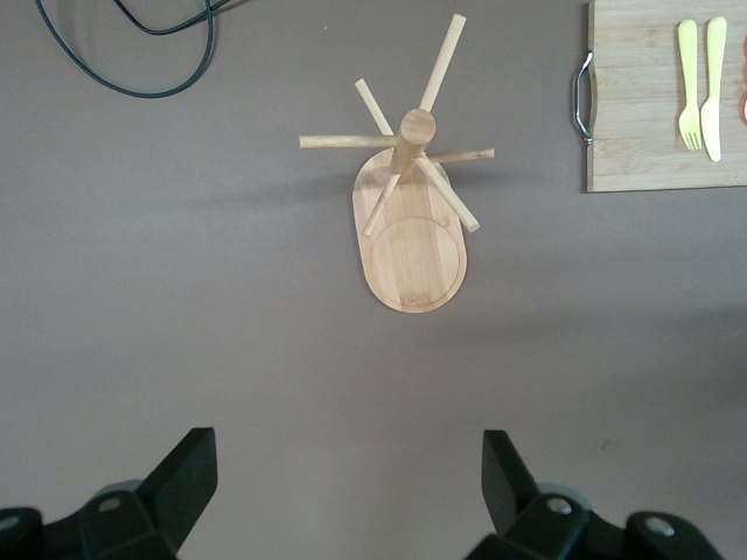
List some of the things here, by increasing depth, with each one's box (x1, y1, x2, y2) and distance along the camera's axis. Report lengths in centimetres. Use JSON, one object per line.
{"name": "yellow knife", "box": [700, 18, 727, 162], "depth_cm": 55.6}
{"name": "wooden tray", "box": [587, 0, 747, 191], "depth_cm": 57.0}
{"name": "yellow fork", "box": [678, 20, 703, 150], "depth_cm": 57.3}
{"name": "wooden mug rack", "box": [300, 14, 495, 313], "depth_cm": 59.3}
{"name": "wooden tray", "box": [352, 149, 467, 313], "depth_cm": 60.1}

